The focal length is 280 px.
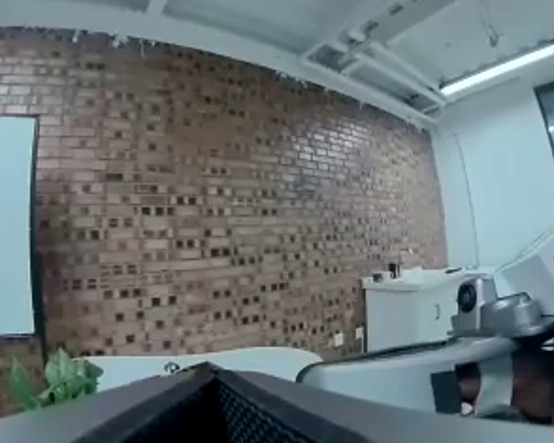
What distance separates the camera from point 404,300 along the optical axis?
210.1 centimetres

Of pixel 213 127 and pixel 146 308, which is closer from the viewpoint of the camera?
pixel 146 308

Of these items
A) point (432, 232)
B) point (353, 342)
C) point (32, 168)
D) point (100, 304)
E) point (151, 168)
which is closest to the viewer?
point (32, 168)

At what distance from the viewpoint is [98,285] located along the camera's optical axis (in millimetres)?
1206

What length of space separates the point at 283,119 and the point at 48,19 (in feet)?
5.729

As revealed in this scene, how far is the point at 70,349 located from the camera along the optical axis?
106.7cm

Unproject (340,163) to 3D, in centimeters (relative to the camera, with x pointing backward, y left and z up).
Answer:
(-244.1, -54.3, 49.5)

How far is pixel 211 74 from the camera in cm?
180.6

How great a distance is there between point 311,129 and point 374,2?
1064 millimetres

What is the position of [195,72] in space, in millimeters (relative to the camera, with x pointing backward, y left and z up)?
(-1728, 511, 1008)

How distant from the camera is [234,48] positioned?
1.951m

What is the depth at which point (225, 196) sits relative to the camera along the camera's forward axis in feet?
5.655

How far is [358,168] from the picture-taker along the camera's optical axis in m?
2.598

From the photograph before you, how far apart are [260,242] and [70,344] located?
4.128 feet

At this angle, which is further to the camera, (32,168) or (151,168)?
(151,168)

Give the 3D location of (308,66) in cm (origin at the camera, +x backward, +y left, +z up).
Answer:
(-235.6, -30.8, 133.7)

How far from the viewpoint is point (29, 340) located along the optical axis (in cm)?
95.8

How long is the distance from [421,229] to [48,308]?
3.470m

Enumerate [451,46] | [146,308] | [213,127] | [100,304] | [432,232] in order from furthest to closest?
1. [432,232]
2. [451,46]
3. [213,127]
4. [146,308]
5. [100,304]

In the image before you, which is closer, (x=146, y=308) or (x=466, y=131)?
(x=146, y=308)

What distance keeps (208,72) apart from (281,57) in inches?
29.54

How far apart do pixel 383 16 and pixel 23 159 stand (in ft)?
9.450

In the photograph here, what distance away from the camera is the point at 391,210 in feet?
9.266
